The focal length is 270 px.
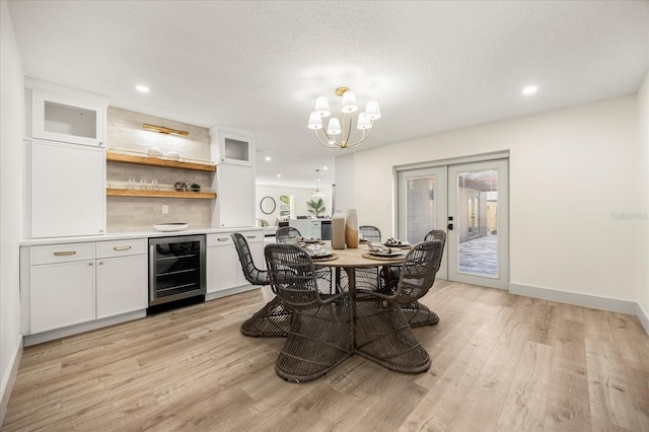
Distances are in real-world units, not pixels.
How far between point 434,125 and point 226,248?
3.45 m

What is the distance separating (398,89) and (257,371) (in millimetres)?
2862

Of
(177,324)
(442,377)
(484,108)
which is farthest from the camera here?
(484,108)

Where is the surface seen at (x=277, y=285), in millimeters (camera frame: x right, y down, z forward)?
(-348, 513, 2008)

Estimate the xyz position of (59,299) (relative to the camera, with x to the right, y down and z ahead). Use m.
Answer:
(-2.41, 0.76, 2.47)

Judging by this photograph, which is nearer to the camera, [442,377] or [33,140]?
[442,377]

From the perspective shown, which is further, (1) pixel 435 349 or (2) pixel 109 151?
(2) pixel 109 151

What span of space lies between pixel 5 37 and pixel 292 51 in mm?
1791

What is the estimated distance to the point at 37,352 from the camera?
7.38 feet

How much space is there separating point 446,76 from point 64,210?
3.90m

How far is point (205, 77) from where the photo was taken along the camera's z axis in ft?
8.43

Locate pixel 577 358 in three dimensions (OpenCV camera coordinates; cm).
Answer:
(194, 109, 209)

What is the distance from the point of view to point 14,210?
6.89ft

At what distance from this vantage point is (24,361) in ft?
6.91

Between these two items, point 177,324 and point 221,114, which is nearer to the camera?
point 177,324

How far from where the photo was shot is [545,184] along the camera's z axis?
11.5 ft

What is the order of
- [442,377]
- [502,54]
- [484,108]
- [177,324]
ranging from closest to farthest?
1. [442,377]
2. [502,54]
3. [177,324]
4. [484,108]

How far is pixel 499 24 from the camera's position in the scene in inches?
73.0

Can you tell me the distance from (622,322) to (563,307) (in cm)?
49

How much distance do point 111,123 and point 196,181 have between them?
1164 mm

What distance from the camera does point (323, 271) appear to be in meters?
3.09

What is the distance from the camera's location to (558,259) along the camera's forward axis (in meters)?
3.43

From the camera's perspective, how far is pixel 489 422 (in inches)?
57.7
